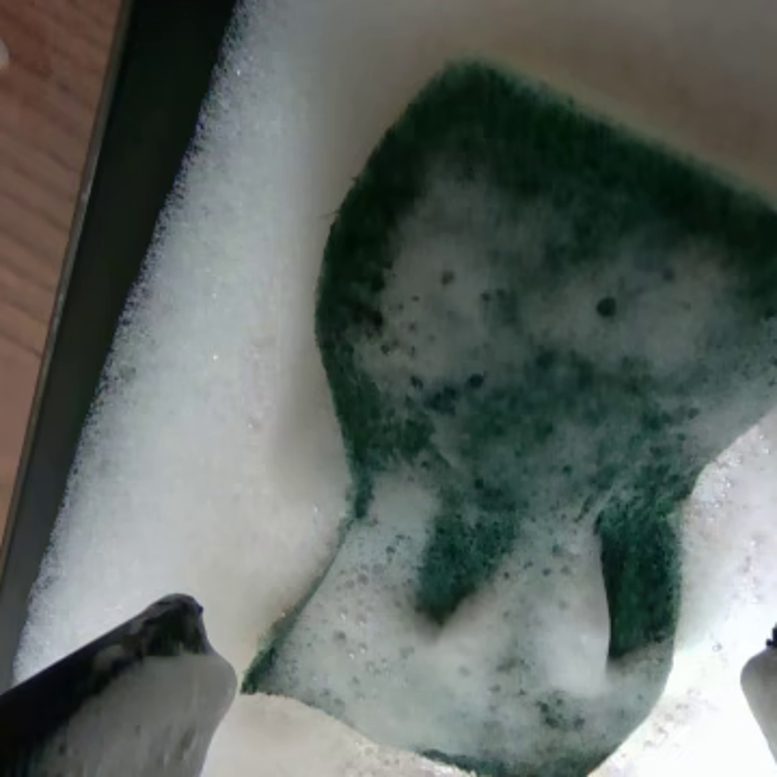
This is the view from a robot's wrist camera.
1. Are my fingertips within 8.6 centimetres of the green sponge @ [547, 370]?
Yes
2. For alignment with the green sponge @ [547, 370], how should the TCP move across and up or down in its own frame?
1.0 centimetres right, 2.8 centimetres up
